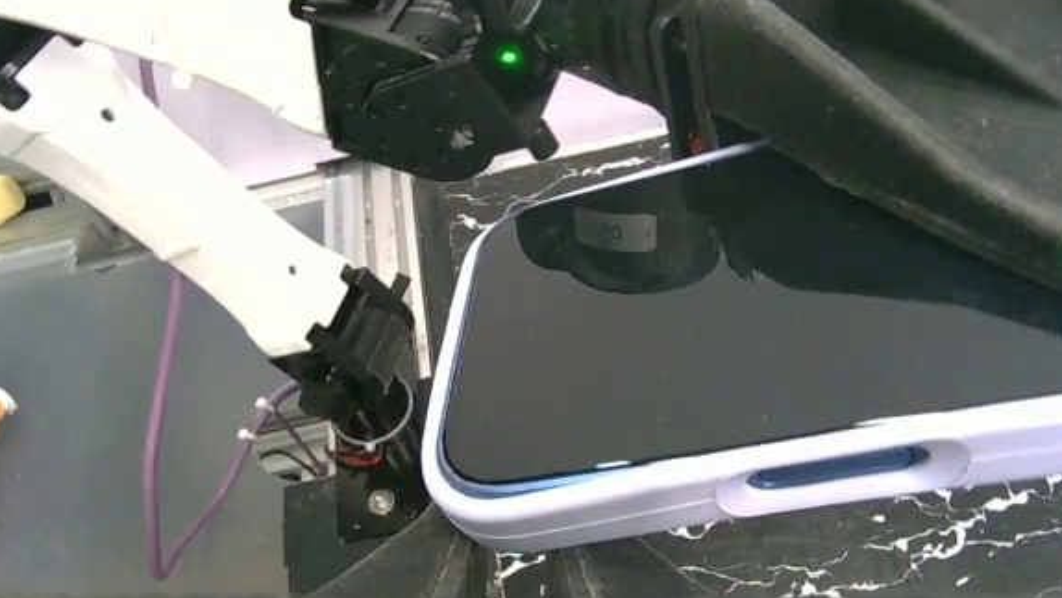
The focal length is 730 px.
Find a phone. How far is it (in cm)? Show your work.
Position in the image: (698, 341)
Endpoints: (435, 377), (1049, 290)
Apparent size = sqrt((1049 - 435)**2 + (377 - 290)**2) = 620 px
Actual size ~ 8.0 cm
Depth = focal length * actual size / apparent size = 730 * 8.0 / 620 = 9.4 cm
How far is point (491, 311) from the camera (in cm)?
11.7
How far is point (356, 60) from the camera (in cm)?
23.2
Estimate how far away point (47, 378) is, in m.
0.655
